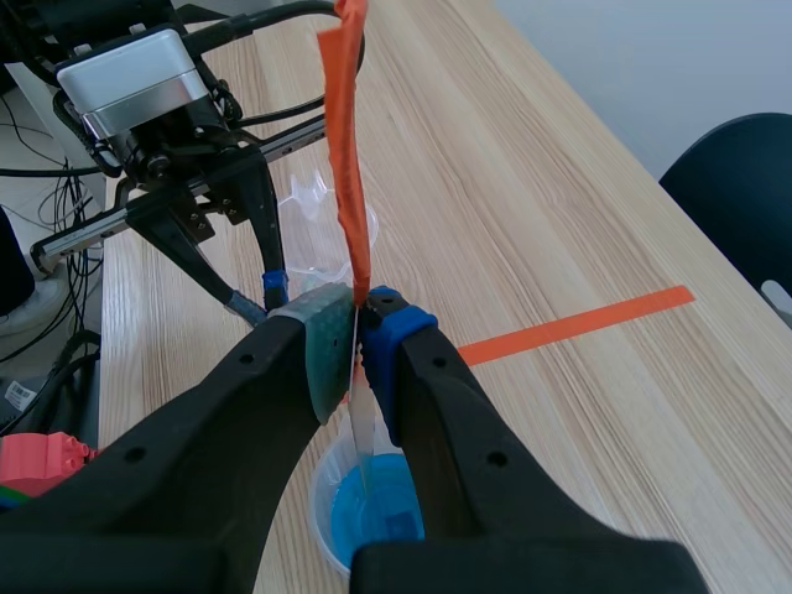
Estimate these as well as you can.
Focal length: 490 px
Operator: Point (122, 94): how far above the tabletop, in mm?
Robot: 261
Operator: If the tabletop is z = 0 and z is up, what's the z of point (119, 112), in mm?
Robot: 256
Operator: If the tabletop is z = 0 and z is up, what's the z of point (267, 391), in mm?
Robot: 295
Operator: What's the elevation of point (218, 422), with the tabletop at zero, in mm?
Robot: 305
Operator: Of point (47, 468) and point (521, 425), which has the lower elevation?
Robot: point (521, 425)
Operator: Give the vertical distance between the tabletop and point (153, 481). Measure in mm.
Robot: 313
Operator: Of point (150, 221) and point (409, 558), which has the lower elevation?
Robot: point (150, 221)
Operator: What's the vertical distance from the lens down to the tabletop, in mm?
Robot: 376
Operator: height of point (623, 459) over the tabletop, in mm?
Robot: 0
